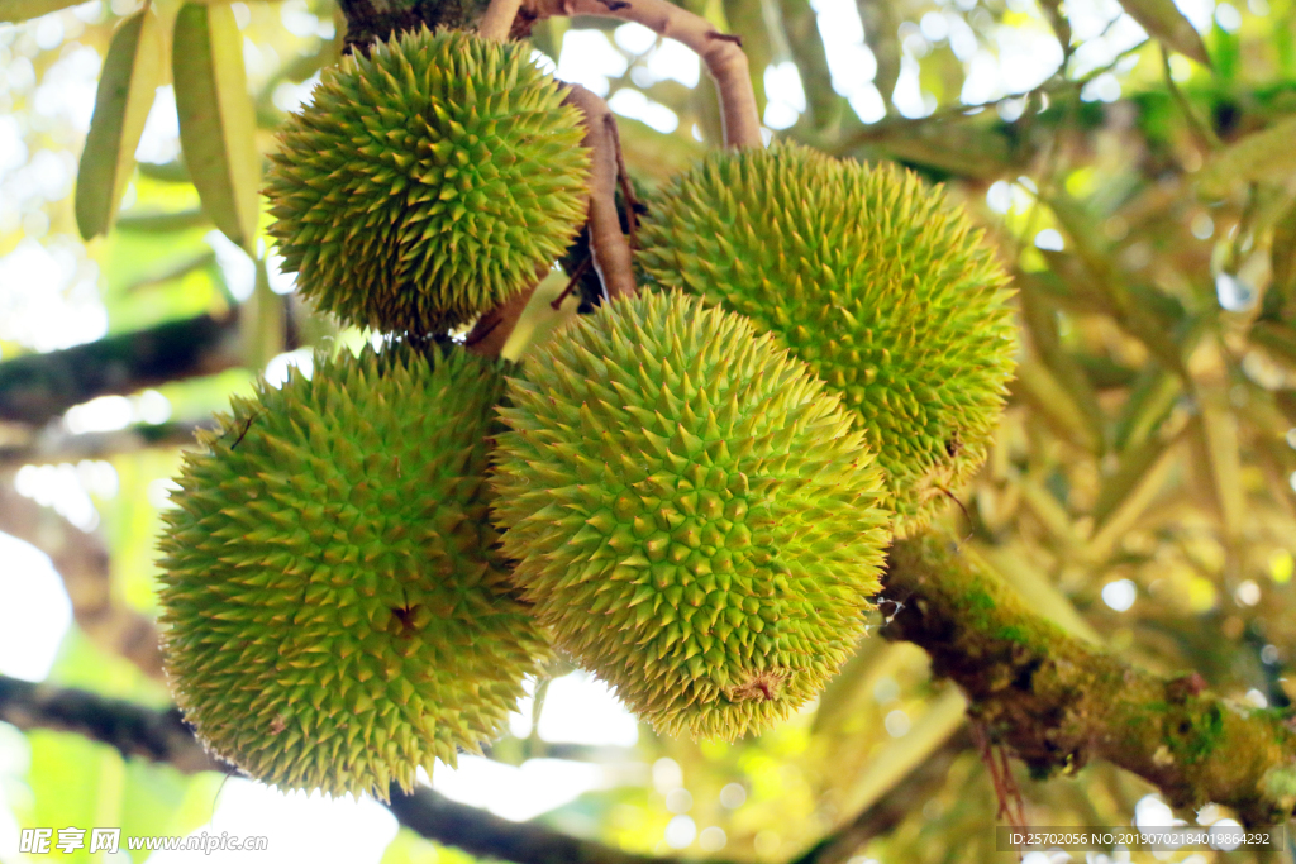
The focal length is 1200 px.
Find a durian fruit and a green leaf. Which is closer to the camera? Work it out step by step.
Durian fruit: pixel (346, 576), depth ≈ 51.7 cm
Green leaf: pixel (118, 120), depth ≈ 63.4 cm
Depths: 51.7 < 63.4
Closer to the camera: durian fruit
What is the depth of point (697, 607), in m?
0.47
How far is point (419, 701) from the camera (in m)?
0.53
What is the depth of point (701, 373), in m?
0.49
